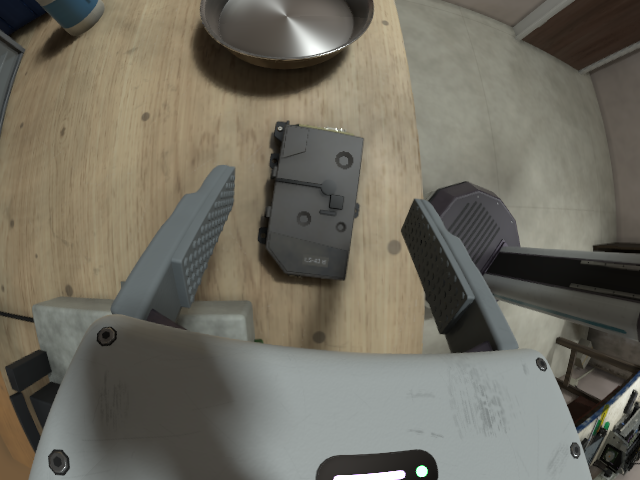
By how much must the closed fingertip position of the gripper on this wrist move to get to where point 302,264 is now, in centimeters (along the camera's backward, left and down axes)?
(-5.3, 1.4, 3.9)

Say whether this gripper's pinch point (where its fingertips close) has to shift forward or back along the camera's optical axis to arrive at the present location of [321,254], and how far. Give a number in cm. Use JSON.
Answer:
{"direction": "forward", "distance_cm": 5.5}

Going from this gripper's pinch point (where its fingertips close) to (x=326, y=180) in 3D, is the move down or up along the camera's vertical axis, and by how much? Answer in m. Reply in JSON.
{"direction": "up", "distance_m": 0.020}

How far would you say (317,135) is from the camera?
19.9cm

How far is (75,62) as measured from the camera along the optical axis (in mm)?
188

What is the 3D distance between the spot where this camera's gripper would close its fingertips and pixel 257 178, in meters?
0.10

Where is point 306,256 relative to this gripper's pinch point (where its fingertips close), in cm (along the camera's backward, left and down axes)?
(-5.3, 1.1, 3.3)

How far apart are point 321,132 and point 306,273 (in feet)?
0.34

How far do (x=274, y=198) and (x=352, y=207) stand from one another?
0.184 ft

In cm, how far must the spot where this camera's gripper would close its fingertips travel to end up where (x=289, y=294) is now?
10.6

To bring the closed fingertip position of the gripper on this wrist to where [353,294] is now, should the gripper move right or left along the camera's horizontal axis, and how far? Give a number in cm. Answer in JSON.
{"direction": "right", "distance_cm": 2.6}

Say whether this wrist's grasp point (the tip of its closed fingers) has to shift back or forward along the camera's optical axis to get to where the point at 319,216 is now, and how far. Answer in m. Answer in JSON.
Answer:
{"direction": "forward", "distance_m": 0.056}

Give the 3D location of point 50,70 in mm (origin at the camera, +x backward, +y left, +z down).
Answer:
(-182, 316, -199)

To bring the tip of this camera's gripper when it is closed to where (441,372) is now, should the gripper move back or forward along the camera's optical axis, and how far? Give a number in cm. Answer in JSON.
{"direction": "back", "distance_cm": 9.7}

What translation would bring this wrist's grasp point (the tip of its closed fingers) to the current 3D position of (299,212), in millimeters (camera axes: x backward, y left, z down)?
(-54, 16, 2)

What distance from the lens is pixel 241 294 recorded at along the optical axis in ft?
0.72

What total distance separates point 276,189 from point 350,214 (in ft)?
0.18

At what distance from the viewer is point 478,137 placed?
1.22 meters

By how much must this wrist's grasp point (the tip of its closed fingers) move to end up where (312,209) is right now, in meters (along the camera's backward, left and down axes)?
(-0.055, 0.007, 0.000)

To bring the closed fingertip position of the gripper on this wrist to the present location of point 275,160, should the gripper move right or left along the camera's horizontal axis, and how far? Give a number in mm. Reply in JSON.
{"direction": "left", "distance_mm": 38}
